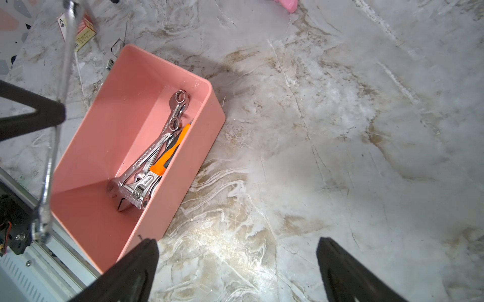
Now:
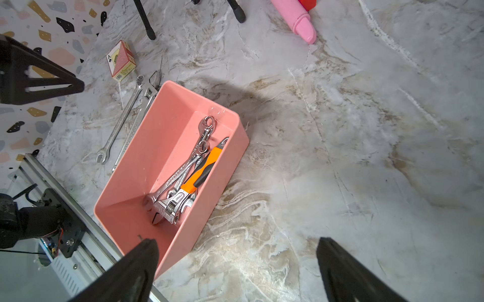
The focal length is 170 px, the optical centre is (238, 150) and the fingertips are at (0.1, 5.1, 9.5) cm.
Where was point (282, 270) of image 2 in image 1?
[259, 250]
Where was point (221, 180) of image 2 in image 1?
[194, 160]
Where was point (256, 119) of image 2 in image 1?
[233, 94]
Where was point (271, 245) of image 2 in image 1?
[248, 225]
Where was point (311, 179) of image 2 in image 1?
[289, 156]
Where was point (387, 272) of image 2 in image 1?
[360, 244]
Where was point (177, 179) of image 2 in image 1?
[145, 161]
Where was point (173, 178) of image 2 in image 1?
[141, 159]
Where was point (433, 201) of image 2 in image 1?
[405, 174]
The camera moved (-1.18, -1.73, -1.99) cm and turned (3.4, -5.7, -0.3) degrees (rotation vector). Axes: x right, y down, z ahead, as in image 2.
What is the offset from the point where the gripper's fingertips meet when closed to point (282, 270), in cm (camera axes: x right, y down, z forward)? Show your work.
Match in image 1: (259, 250)
Lens distortion: small
With the camera's turn undone = (259, 250) rotated by (-3.4, 5.7, 0.3) degrees = (277, 266)
Disparity in x = 277 − 282 = -5 px, too small to triangulate
Depth by eye ≈ 23.6 cm
Right of the camera ≈ 6.2 cm
Down from the camera ≈ 15.6 cm
From the fingertips = (right, down, depth) − fingertips = (6.2, 15.6, 23.6) − (0.1, 5.1, 9.5) = (6.1, 10.5, 14.1) cm
Between the fingers? no
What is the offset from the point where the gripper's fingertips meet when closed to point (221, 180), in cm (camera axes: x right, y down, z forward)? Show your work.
Match in image 1: (194, 160)
Lens distortion: small, but non-square pixels can throw off triangulation
Depth by eye ≈ 25.6 cm
Right of the camera ≈ -2.6 cm
Down from the camera ≈ 4.3 cm
From the fingertips = (right, down, depth) − fingertips = (-2.6, 4.3, 25.6) − (0.1, 5.1, 9.5) = (-2.7, -0.8, 16.1) cm
Between the fingers? no
